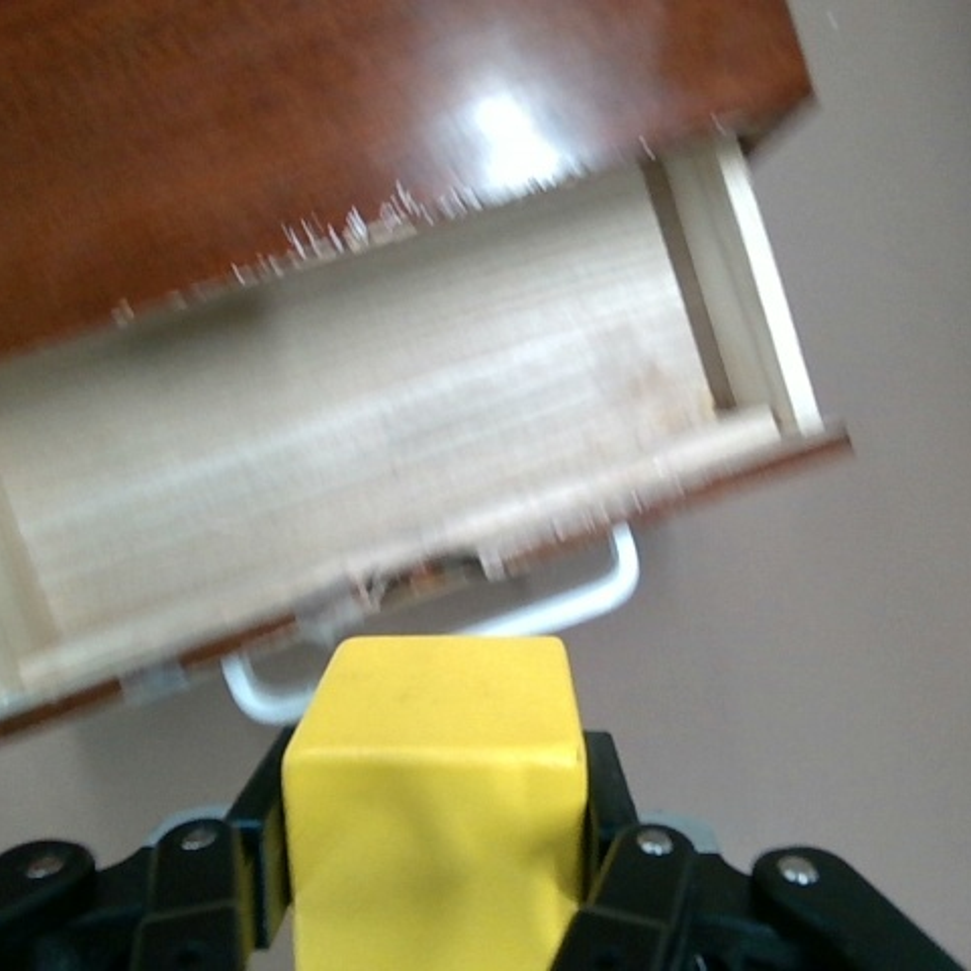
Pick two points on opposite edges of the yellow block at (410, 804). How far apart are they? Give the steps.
Real size ≈ 4.9 cm
Endpoints: (286, 804), (585, 804)
Size in pixels = 585 - 286 = 299 px
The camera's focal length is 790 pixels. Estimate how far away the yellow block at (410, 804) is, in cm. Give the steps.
Depth = focal length * real size / size in pixels = 790 * 4.9 / 299 = 12.9 cm
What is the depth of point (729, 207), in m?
0.304
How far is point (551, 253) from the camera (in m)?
0.333
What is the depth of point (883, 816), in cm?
48.2
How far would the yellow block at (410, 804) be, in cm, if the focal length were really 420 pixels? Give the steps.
Depth = focal length * real size / size in pixels = 420 * 4.9 / 299 = 6.9 cm
